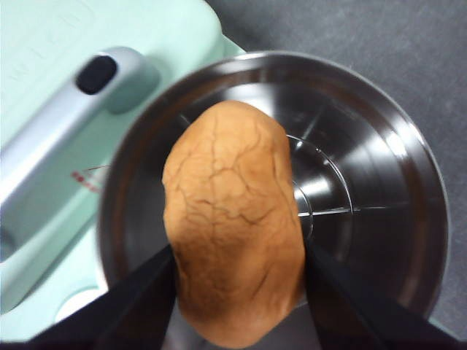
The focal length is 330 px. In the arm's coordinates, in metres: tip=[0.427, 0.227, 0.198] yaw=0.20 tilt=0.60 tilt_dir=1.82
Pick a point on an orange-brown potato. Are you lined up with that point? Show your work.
Orange-brown potato: pixel (234, 218)
Spot straight below the gripper: (241, 252)
Error right in the picture ≈ -0.003 m
Error up in the picture ≈ 0.011 m
Picture right, in the arm's axes = (cos(yaw), sin(yaw)) = (cos(0.20), sin(0.20)) = (0.980, 0.199)
Picture up, in the arm's axes = (-sin(yaw), cos(yaw)) = (-0.199, 0.980)
Move = error right · picture right + error up · picture up = -0.003 · (0.980, 0.199) + 0.011 · (-0.199, 0.980) = (-0.005, 0.010) m
Target = tip + move = (0.427, 0.227) + (-0.005, 0.010) = (0.422, 0.237) m
Length of the move = √((-0.005)² + 0.010²) = 0.011 m
Lined up (within 0.02 m)? 0.011 < 0.02, so yes
